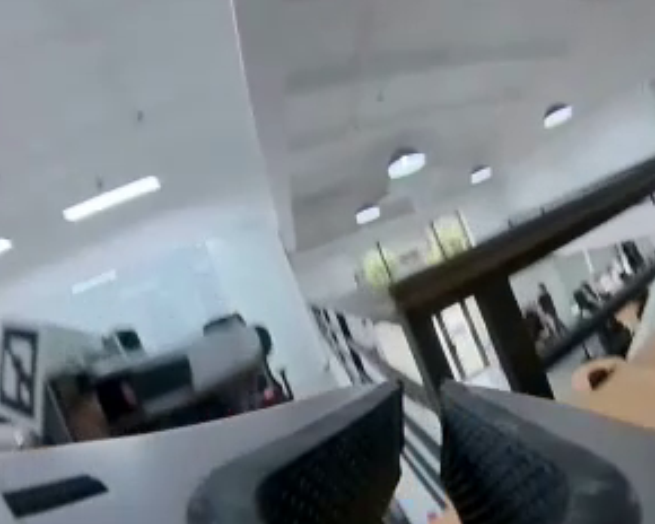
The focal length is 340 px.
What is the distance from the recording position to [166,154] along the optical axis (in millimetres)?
5093

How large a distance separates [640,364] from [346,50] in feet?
14.714

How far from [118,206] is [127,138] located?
132.4 cm

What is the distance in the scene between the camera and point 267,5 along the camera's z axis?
4.019 feet

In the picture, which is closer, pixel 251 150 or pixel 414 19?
pixel 414 19

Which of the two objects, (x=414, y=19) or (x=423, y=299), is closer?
(x=423, y=299)

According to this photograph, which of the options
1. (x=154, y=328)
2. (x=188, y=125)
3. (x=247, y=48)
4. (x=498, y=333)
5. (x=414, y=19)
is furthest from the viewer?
(x=154, y=328)

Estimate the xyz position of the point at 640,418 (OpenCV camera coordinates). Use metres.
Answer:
(0.361, 0.213, 0.292)

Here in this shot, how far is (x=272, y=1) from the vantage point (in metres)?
1.203

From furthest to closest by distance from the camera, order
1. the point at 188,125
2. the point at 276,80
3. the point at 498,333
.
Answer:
the point at 188,125
the point at 276,80
the point at 498,333

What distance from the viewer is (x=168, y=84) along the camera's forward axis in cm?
367.5

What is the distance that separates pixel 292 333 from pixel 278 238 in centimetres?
142.3

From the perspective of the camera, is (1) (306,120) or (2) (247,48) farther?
(1) (306,120)

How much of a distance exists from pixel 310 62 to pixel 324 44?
34.8 cm

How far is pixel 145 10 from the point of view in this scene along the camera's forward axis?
2.543 m

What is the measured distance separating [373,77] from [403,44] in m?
0.681

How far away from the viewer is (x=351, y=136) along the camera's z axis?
5.641m

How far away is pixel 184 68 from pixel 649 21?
23.315ft

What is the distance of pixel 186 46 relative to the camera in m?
3.167

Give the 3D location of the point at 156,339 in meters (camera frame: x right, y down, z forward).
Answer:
(-2.567, 1.179, 5.172)

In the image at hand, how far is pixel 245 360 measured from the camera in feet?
0.683

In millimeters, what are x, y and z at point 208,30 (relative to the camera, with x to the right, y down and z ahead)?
(-1315, -2240, 3040)

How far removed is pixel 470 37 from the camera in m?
4.028
